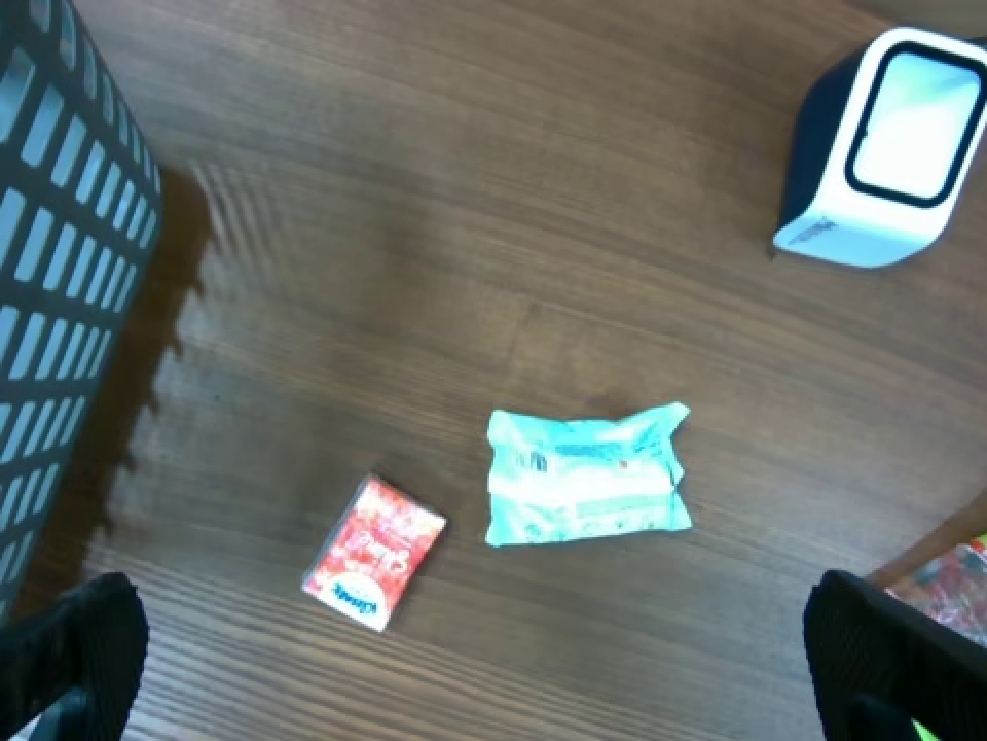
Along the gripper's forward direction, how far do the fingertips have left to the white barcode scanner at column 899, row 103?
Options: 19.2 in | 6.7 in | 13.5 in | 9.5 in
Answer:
13.5 in
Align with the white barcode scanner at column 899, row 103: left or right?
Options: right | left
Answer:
right
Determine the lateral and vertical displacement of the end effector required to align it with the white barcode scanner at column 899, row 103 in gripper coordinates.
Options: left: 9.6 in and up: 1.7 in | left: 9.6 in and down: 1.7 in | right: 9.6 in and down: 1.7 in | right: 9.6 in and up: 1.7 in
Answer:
right: 9.6 in and up: 1.7 in
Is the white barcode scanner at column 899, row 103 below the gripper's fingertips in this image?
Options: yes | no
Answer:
no
